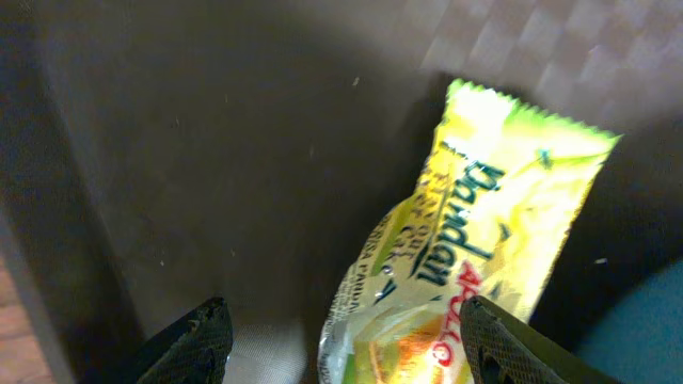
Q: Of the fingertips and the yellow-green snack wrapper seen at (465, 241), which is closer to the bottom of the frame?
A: The fingertips are closer to the bottom edge than the yellow-green snack wrapper seen at (465, 241).
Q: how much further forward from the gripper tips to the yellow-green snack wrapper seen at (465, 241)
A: Measured along the approach axis, the fingertips are short of the yellow-green snack wrapper seen at (465, 241) by 0.01 m.
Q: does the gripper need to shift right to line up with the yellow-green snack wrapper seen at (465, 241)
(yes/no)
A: Yes
